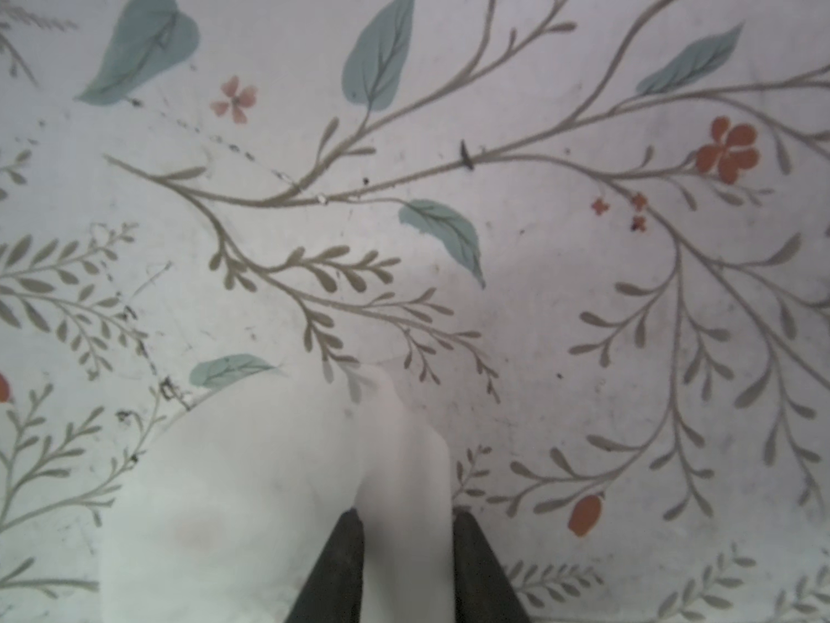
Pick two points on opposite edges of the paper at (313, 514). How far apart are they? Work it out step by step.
Physical span ≈ 9.2 cm
Edges: (105, 514), (451, 514)
Span in the image = 451 - 105 = 346 px
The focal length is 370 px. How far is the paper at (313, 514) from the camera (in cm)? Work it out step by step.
Depth = focal length · physical span / span in the image = 370 · 9.2 / 346 = 9.8 cm
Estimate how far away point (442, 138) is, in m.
0.095
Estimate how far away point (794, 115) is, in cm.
9.5
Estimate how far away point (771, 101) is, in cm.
9.5
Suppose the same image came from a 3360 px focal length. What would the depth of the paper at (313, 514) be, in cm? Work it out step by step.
Depth = focal length · physical span / span in the image = 3360 · 9.2 / 346 = 89.3 cm
